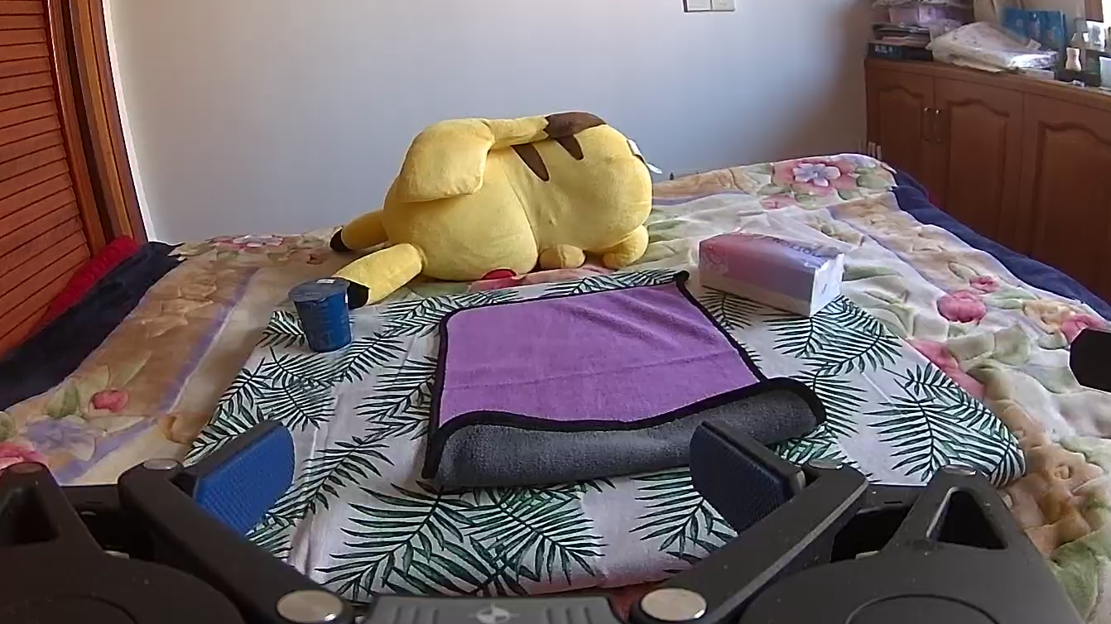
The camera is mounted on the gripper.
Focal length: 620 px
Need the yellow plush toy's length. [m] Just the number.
0.379
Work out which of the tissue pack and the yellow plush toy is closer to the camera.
tissue pack
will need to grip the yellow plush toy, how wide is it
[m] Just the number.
0.212
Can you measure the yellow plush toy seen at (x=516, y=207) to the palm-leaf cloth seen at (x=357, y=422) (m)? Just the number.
0.422
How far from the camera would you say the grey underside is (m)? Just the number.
0.418
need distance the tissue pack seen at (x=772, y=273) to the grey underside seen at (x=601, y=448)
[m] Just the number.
0.325
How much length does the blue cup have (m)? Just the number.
0.078
